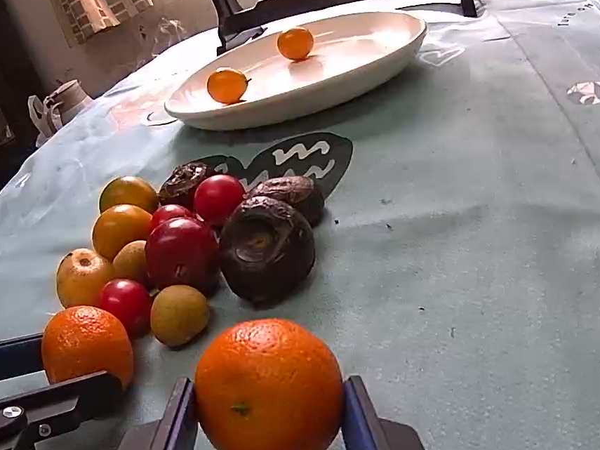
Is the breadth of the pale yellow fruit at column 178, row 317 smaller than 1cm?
no

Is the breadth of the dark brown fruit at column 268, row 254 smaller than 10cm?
yes

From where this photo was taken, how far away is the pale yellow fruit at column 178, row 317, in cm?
In camera coordinates, the pale yellow fruit at column 178, row 317 has a depth of 18.1cm.

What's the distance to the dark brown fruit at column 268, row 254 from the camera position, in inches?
From where the picture was taken, the dark brown fruit at column 268, row 254 is about 7.2in away.

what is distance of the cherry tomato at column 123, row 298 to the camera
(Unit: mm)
The range from the camera to the cherry tomato at column 123, row 298 is 201mm.

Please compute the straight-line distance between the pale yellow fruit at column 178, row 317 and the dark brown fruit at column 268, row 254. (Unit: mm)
From the pale yellow fruit at column 178, row 317 to the dark brown fruit at column 268, row 254 it is 47mm.

